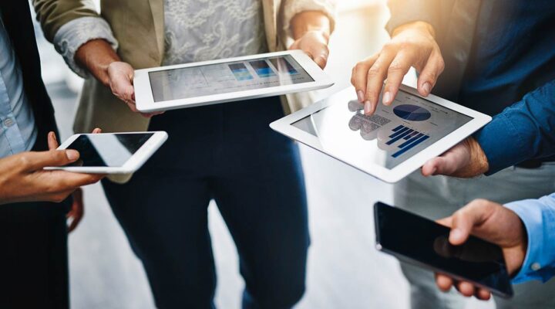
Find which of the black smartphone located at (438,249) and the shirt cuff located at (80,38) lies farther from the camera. the shirt cuff
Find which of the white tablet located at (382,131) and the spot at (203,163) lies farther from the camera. the spot at (203,163)
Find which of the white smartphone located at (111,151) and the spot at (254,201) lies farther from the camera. the spot at (254,201)
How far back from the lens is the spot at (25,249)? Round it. 98 centimeters
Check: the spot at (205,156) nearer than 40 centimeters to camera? no
